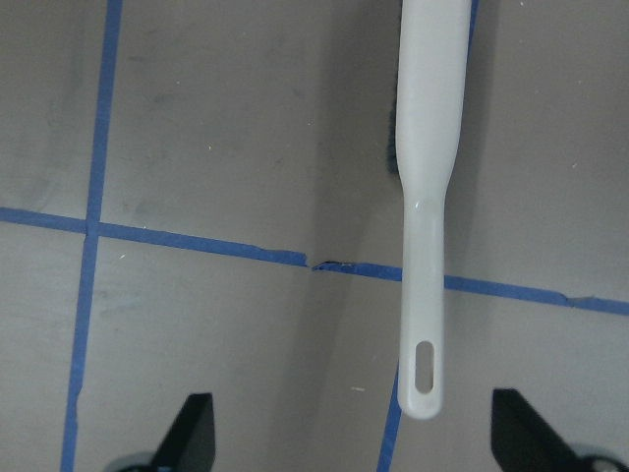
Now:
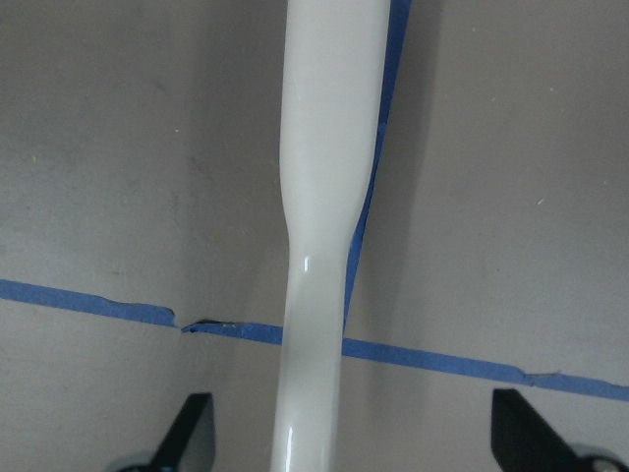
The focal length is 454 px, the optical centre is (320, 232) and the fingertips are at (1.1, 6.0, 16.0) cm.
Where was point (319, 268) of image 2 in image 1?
[428, 208]
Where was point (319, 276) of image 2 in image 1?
[428, 214]
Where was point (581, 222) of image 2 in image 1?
[606, 181]
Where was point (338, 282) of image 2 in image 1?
[440, 217]
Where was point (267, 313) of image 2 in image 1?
[373, 255]
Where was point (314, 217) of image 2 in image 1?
[423, 173]
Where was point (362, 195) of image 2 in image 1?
[454, 157]
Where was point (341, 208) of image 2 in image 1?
[441, 167]
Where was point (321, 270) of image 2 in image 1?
[430, 209]
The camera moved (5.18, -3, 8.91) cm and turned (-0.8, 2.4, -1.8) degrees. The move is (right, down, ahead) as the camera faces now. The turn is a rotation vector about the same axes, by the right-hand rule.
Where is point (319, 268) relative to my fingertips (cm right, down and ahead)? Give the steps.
Same point in image 1: (428, 208)
Lens distortion: small
Corrected for the turn = (428, 208) rotated by (0.8, -2.4, 1.8) degrees = (409, 205)
Disparity in x = 409 - 319 = 90 px
Pixels from centre = 409 - 320 = 89 px
Depth = (focal length · move right - pixels from centre · move ahead) / disparity = (454 · 5.18 - 89 · 8.91) / 90 = (2351.72 - 792.99) / 90 = 1558.73 / 90 = 17.3 cm
Right of the camera = (x - centre x) · depth / focal length = (319 - 320) · 17.3 / 454 = 0.0 cm
Down from the camera = (y - centre y) · depth / focal length = (268 - 232) · 17.3 / 454 = 1.4 cm
Offset = (right, down, depth) - fingertips = (0.0, 1.4, 17.3) - (1.1, 6.0, 16.0) = (-1.1, -4.6, 1.3) cm
Between the fingers? no
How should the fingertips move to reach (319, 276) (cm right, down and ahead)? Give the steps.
Same point in image 1: (428, 214)
Lens distortion: small
Corrected for the turn = (428, 214) rotated by (0.8, -2.4, 1.8) degrees = (409, 211)
Disparity in x = 409 - 319 = 90 px
Pixels from centre = 409 - 320 = 89 px
Depth = (focal length · move right - pixels from centre · move ahead) / disparity = (454 · 5.18 - 89 · 8.91) / 90 = (2351.72 - 792.99) / 90 = 1558.73 / 90 = 17.3 cm
Right of the camera = (x - centre x) · depth / focal length = (319 - 320) · 17.3 / 454 = 0.0 cm
Down from the camera = (y - centre y) · depth / focal length = (276 - 232) · 17.3 / 454 = 1.7 cm
Offset = (right, down, depth) - fingertips = (0.0, 1.7, 17.3) - (1.1, 6.0, 16.0) = (-1.1, -4.3, 1.3) cm
Between the fingers? no
